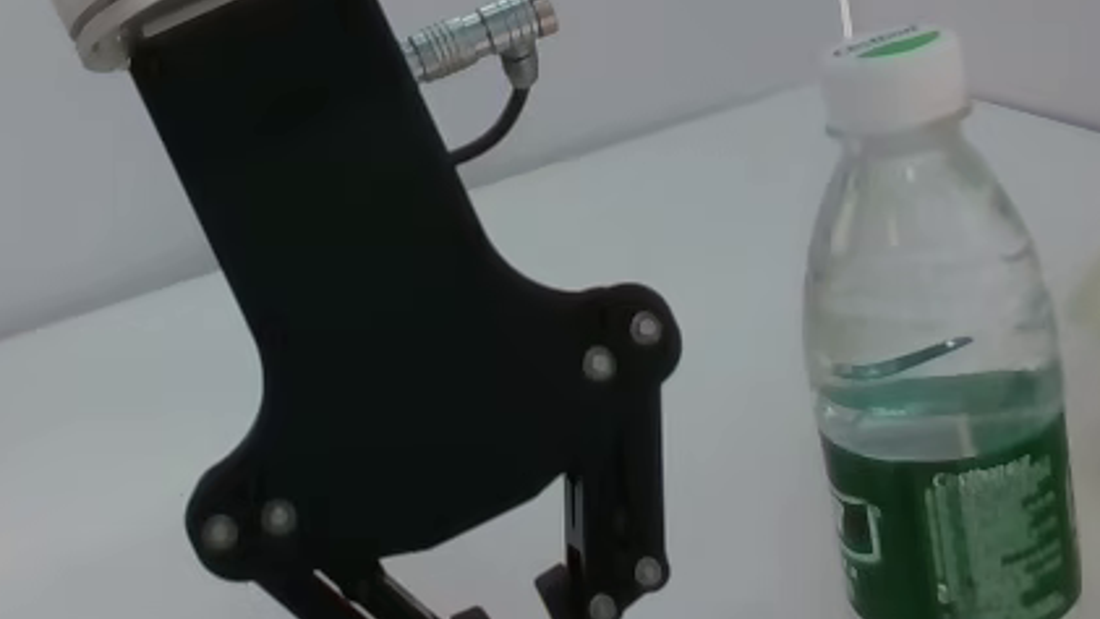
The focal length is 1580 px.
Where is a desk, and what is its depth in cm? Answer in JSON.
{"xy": [155, 552], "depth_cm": 61.0}
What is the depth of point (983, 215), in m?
0.37
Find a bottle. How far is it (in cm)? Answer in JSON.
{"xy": [934, 447], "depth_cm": 37.9}
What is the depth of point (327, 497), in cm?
28.2
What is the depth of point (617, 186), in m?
0.89
